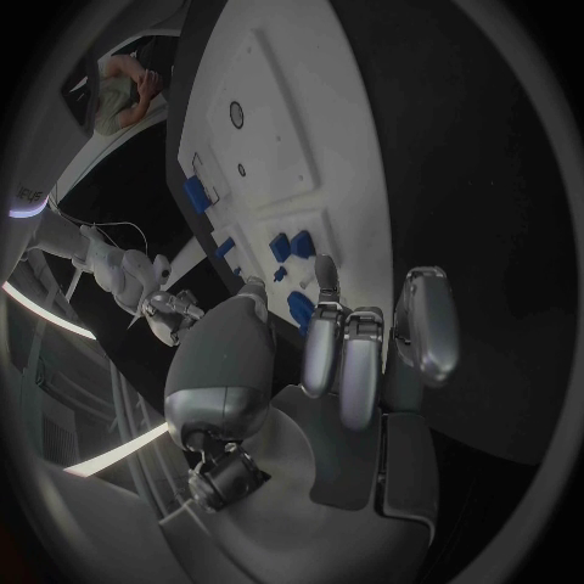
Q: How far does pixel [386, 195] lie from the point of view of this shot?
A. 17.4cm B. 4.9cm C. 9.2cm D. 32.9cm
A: C
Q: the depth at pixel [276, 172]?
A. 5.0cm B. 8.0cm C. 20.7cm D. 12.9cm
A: D
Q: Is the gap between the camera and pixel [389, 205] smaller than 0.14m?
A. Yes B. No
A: A
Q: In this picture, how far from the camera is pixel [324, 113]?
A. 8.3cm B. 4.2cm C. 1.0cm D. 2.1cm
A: A
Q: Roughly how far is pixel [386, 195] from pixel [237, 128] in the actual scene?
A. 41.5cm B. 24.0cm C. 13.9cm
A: C
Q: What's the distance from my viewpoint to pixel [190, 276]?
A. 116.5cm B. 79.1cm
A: A
